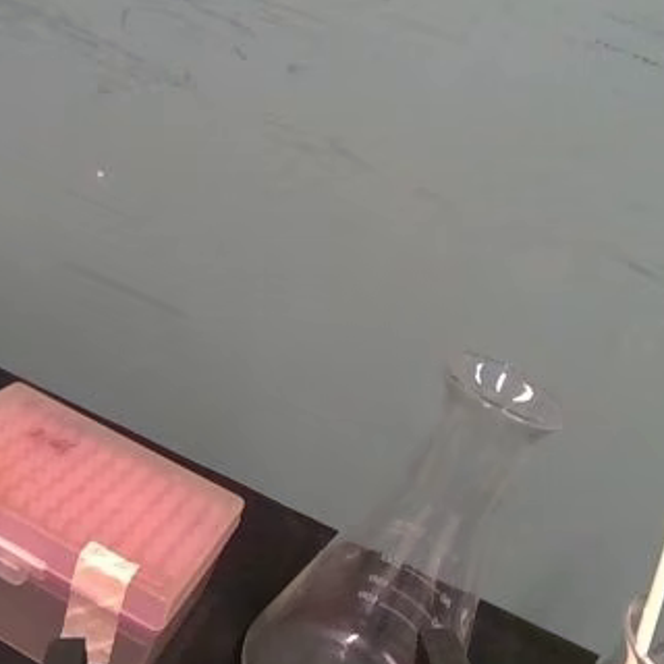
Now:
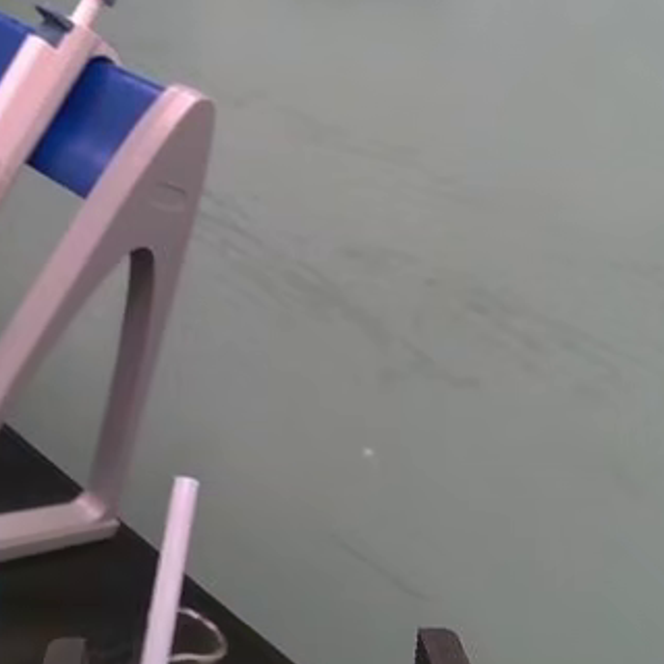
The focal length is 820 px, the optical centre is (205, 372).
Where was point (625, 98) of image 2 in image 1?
out of view
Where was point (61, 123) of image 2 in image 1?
out of view
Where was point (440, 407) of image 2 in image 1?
[159, 111]
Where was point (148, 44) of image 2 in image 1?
out of view
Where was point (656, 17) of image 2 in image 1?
out of view
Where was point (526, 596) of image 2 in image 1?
[268, 286]
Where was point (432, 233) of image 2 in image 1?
out of view
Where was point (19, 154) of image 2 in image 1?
out of view
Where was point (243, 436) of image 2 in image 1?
out of view
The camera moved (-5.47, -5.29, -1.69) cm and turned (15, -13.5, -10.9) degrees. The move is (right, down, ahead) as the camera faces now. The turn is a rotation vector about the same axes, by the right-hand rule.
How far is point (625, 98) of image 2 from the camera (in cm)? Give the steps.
Same point in image 1: out of view, so can't triangulate
Depth by eye ≈ 61.1 cm
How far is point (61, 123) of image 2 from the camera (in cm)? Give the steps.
Same point in image 1: out of view, so can't triangulate
Depth by eye ≈ 42.3 cm
